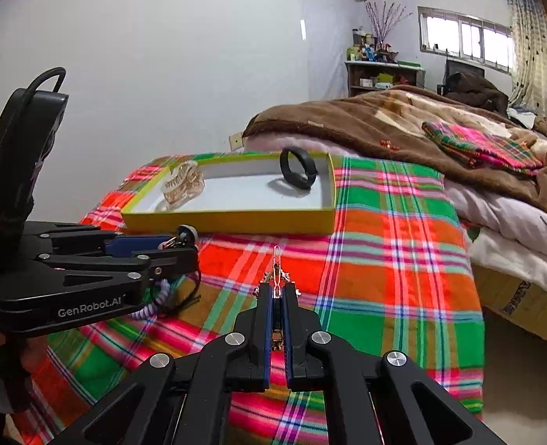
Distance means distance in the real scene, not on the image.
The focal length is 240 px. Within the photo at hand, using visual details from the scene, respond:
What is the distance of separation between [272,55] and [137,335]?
1.62 m

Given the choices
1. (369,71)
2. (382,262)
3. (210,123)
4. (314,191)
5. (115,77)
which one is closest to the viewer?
(382,262)

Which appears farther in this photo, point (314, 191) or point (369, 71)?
point (369, 71)

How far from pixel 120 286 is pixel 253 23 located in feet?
5.16

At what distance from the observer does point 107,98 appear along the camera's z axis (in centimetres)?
72.3

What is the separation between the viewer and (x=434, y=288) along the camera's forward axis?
0.570ft

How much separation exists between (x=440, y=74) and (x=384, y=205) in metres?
2.51

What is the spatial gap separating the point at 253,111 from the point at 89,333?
1411 mm

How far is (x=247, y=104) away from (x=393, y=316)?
1.39 metres

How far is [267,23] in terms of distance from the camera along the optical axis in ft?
3.77

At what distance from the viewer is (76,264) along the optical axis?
0.09 metres

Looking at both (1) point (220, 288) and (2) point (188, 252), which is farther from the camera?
(1) point (220, 288)

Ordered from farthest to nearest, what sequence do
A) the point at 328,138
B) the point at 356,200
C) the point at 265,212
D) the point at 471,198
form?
1. the point at 328,138
2. the point at 471,198
3. the point at 356,200
4. the point at 265,212

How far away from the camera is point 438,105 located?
0.83 meters

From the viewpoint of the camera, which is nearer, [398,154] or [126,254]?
[126,254]

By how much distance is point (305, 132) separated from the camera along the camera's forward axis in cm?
53.7

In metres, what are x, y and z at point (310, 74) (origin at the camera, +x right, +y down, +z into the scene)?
(0.283, -1.146, 1.603)

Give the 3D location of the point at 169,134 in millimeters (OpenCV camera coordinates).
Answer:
(-489, -417, 1018)

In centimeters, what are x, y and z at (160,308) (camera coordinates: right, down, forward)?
(-10.2, 7.7, 19.2)

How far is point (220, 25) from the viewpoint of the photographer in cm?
94.8

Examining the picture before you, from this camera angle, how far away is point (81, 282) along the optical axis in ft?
0.27

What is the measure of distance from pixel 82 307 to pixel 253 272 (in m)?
0.16

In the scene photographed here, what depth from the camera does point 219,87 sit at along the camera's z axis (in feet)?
3.66
